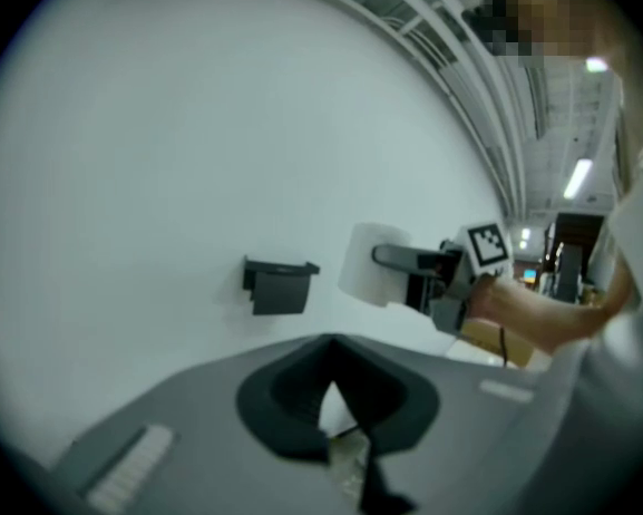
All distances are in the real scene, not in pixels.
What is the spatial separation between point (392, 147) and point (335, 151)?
31.1 cm

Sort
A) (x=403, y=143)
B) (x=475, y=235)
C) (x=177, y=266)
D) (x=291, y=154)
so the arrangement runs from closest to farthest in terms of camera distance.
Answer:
1. (x=475, y=235)
2. (x=177, y=266)
3. (x=291, y=154)
4. (x=403, y=143)

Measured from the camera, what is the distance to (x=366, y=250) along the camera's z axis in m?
0.23

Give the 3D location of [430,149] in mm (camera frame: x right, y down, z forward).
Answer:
(625, -618, 752)

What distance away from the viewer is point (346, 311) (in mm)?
598

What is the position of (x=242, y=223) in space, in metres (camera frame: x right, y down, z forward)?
(-0.201, -0.085, 0.401)

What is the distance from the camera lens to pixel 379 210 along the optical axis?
608mm

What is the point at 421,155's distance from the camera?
2.342 ft

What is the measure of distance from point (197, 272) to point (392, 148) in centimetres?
83.0

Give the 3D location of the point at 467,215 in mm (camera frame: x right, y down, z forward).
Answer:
(1224, -344, 1108)

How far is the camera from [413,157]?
68.1cm

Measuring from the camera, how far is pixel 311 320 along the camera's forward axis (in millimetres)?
535

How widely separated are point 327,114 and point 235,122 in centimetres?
29.6

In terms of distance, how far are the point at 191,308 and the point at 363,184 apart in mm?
653

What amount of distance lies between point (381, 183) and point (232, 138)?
530 mm

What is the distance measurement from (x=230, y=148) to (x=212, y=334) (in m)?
0.49

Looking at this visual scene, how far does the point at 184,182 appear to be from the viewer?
0.32 meters

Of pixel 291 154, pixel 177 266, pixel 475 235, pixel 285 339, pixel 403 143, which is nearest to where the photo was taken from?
pixel 475 235

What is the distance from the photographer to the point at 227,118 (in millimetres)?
332

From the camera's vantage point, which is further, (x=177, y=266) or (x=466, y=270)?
(x=177, y=266)

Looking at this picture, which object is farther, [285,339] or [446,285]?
[285,339]

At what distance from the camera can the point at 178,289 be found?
1.140 feet
